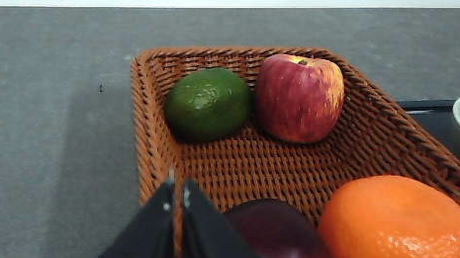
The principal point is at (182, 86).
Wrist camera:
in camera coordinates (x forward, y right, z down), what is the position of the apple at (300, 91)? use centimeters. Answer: (34.3, 9.0, 0.4)
